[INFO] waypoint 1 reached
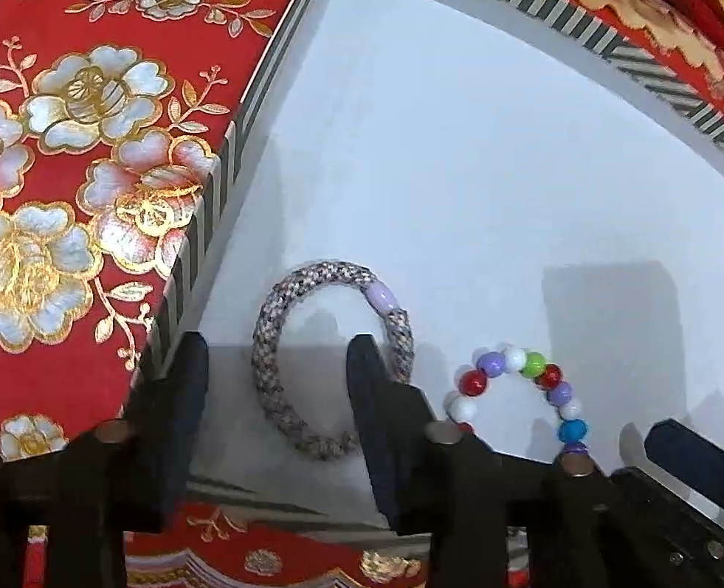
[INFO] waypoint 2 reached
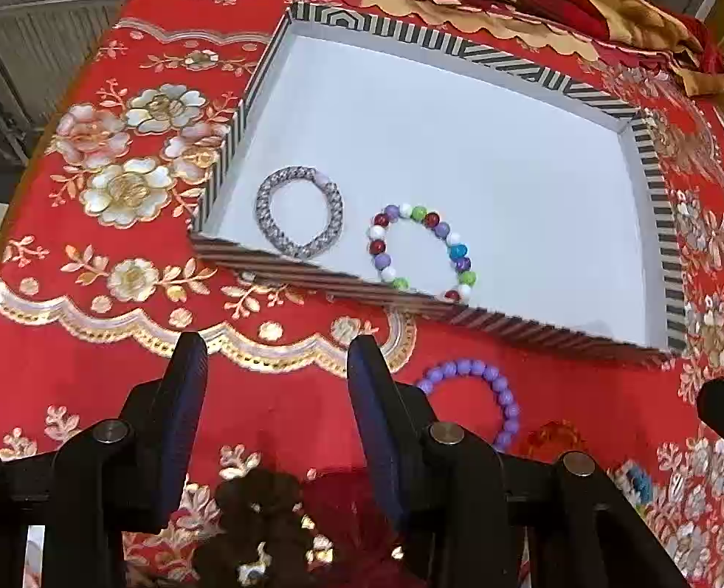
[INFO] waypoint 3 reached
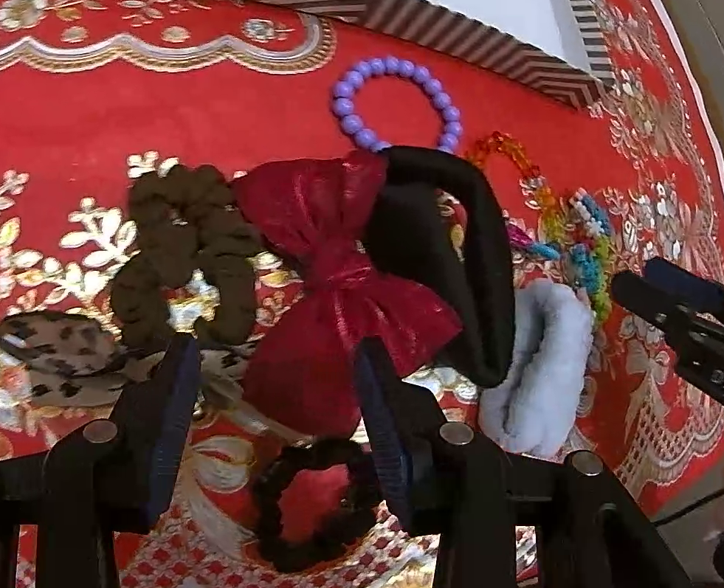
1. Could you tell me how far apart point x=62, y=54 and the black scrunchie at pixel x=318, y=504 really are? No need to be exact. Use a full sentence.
Point x=62, y=54 and the black scrunchie at pixel x=318, y=504 are 9in apart.
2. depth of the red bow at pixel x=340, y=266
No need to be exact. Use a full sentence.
The scene depth at the red bow at pixel x=340, y=266 is 7in.
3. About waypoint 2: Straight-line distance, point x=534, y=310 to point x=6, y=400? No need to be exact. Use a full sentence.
Taking depth into account, point x=534, y=310 and point x=6, y=400 are 13in apart.
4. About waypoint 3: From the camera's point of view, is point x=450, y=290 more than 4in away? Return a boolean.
True
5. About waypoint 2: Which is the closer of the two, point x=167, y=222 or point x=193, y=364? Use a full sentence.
Point x=167, y=222 and point x=193, y=364 differ in depth, and the closer of them is point x=193, y=364.
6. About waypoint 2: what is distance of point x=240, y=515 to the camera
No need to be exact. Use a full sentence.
Relative to the camera, point x=240, y=515 sits at a depth of 8in.
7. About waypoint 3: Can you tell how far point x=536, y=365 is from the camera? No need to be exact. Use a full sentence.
The distance from the camera to point x=536, y=365 is 8in.
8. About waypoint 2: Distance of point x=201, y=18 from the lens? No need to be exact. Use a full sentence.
The camera is separated from point x=201, y=18 by 13in.
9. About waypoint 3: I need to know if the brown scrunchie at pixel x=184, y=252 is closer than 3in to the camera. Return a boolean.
False
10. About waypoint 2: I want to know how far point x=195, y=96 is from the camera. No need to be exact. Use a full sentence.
The picture puts point x=195, y=96 at a depth of 12in.
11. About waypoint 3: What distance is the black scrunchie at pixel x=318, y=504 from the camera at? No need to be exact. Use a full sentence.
The black scrunchie at pixel x=318, y=504 is at a depth of 7in.
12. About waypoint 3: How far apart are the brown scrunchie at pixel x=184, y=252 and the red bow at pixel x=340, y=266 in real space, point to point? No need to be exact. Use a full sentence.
The red bow at pixel x=340, y=266 lies at a distance from the brown scrunchie at pixel x=184, y=252 of about 2in.
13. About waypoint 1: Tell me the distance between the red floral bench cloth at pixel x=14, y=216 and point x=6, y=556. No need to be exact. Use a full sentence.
The distance of the red floral bench cloth at pixel x=14, y=216 from point x=6, y=556 is about 5in.
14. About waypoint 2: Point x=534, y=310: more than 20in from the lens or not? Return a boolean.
False
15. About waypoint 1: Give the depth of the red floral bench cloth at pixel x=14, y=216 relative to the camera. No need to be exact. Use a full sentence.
The distance from the camera to the red floral bench cloth at pixel x=14, y=216 is 5in.
